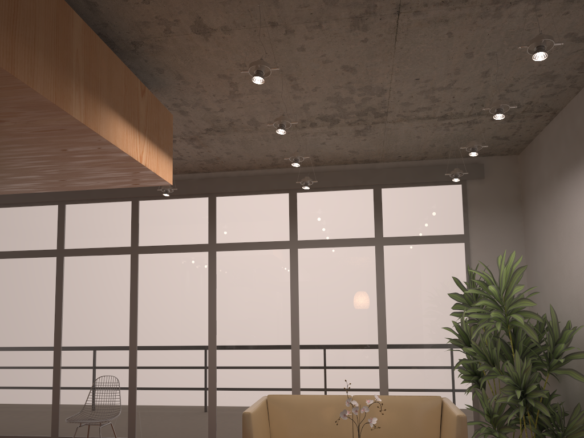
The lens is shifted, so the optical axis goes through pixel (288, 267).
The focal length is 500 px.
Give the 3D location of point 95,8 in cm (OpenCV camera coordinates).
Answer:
(-114, -153, 297)

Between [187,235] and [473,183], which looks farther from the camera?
[187,235]

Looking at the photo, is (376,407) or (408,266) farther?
(408,266)

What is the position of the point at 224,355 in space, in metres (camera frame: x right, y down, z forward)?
(-0.77, 1.06, 6.09)

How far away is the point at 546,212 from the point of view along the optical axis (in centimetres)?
501

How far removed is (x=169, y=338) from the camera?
245 inches

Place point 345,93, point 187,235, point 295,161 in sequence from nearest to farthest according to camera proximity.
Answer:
point 345,93 → point 295,161 → point 187,235

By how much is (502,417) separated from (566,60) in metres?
3.05

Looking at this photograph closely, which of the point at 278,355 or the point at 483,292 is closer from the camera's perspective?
the point at 483,292

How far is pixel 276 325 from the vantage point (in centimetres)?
604

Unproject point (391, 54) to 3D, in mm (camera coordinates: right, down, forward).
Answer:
(728, -1504, 3548)

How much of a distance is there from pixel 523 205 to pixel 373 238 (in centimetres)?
172

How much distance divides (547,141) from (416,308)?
2201 mm

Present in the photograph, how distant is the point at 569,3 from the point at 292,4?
1648 millimetres

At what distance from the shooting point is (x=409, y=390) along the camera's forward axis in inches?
226

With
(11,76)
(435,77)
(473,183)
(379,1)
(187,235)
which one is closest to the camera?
(11,76)

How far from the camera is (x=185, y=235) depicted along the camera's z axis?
20.7 feet

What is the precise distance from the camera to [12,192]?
4.14m

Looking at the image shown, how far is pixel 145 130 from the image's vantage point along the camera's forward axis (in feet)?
11.5

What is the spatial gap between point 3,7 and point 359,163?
14.6 ft

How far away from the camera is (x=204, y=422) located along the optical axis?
19.9 ft

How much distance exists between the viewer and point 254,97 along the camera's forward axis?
13.8 ft

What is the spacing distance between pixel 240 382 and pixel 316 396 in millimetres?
1582
